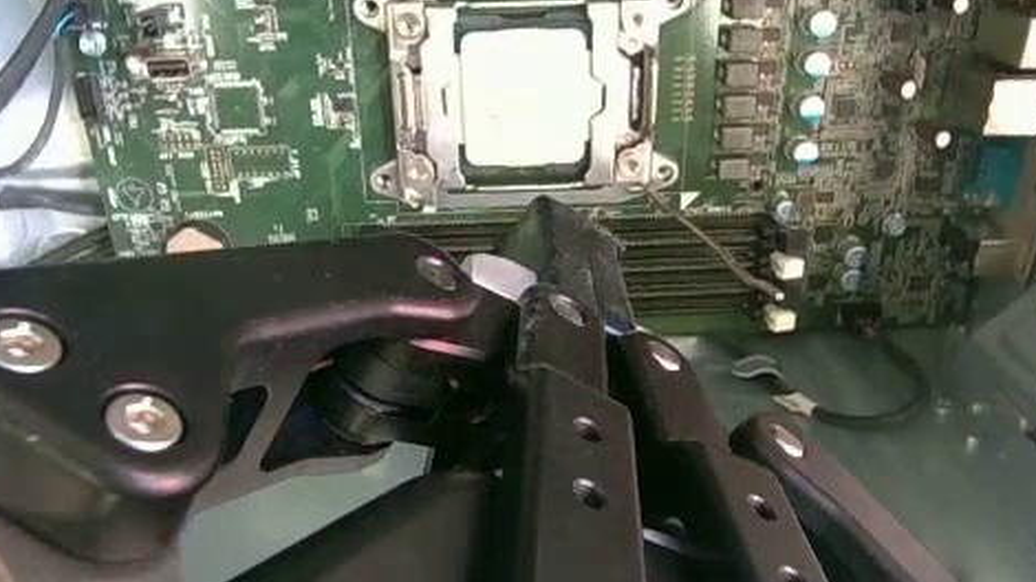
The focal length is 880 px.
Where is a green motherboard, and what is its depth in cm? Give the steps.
Pixel: (417, 1)
Edges: (78, 48), (966, 48)
Apparent size = 966 − 78 = 888 px
True size ≈ 28.4 cm
Depth = focal length × true size ÷ apparent size = 880 × 28.4 ÷ 888 = 28.1 cm
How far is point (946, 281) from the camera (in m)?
0.317
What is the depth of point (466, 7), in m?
0.267
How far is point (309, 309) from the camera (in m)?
0.094
